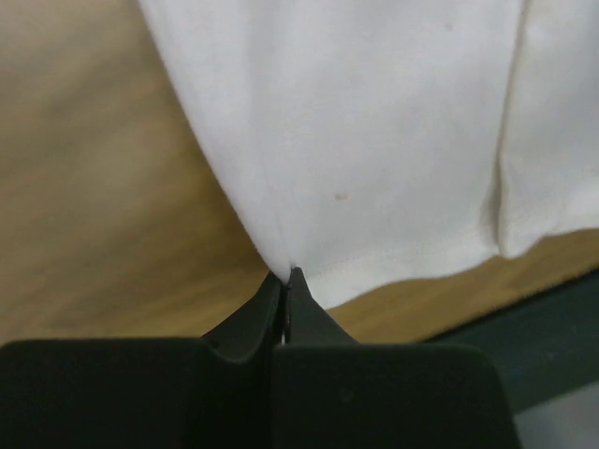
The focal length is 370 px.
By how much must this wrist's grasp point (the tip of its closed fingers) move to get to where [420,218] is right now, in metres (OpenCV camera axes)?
(0.056, -0.023, 0.005)

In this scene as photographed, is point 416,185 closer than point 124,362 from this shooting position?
No

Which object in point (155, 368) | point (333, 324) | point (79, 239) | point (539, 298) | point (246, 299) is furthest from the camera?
point (539, 298)

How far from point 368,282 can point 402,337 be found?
0.183 ft

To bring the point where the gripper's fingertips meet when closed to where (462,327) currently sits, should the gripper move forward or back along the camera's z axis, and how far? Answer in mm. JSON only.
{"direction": "forward", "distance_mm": 59}

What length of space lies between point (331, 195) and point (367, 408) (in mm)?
113

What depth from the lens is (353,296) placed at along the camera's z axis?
0.565ft

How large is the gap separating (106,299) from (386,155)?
126mm

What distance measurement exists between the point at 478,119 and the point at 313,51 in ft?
0.219

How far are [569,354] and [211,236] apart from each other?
254mm

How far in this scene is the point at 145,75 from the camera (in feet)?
0.352

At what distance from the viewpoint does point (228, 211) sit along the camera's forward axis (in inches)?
5.43

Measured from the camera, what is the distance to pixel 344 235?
0.152 m

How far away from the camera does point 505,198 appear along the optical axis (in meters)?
0.155

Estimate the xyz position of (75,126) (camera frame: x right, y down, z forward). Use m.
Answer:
(-0.069, -0.031, 0.111)

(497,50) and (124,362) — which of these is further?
(497,50)

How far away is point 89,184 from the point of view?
0.122 meters

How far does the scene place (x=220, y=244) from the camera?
5.73 inches

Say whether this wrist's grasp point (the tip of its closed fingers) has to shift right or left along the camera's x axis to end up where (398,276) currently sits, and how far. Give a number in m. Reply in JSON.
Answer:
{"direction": "right", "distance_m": 0.051}

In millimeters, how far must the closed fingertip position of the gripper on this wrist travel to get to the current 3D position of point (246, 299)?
27

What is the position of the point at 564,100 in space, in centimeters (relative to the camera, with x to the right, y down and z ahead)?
(9.7, -4.7, 13.3)

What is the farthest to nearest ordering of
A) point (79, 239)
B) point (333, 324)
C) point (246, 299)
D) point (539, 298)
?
point (539, 298) → point (246, 299) → point (79, 239) → point (333, 324)

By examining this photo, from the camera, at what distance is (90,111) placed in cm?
11.0

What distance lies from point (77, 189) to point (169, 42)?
0.193 ft

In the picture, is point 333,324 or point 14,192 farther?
point 14,192

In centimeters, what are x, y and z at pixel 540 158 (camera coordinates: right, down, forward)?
(9.6, -2.8, 14.6)

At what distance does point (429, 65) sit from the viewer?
4.63 inches
